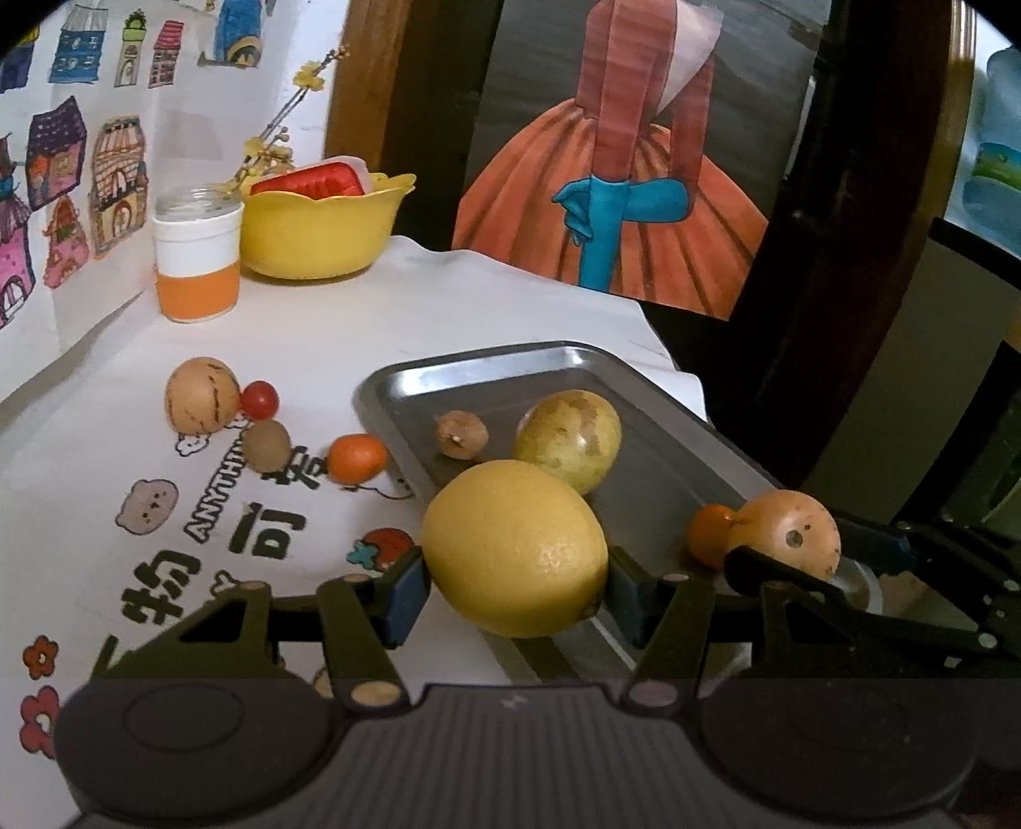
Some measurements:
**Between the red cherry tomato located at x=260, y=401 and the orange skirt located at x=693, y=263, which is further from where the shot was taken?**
The orange skirt

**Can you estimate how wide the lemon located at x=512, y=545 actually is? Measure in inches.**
2.0 in

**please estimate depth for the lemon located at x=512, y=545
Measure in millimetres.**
128 mm

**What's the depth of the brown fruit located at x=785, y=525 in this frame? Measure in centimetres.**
15.9 cm

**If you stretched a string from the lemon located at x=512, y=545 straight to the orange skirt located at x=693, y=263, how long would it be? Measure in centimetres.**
88.0 cm

